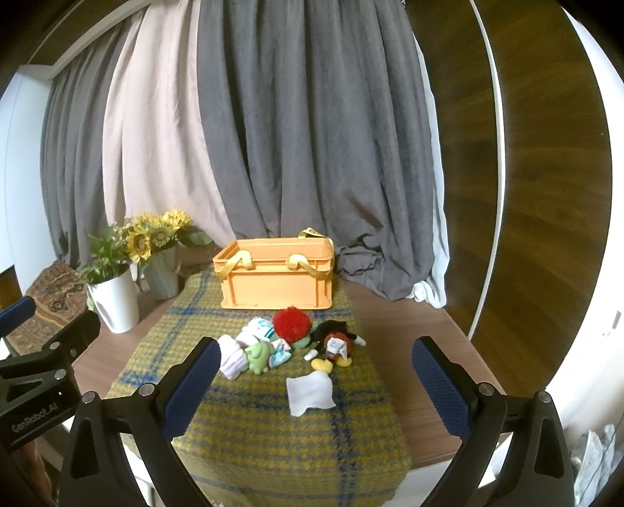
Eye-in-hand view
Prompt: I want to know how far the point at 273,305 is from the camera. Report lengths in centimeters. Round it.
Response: That's 59cm.

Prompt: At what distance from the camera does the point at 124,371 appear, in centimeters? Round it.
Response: Estimated at 34cm.

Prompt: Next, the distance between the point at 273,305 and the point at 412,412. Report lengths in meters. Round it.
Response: Just about 0.41m.

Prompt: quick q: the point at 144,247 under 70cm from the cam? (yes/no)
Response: yes

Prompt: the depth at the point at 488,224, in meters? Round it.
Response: 0.39m or so.

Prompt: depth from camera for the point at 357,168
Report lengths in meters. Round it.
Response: About 0.59m from the camera.

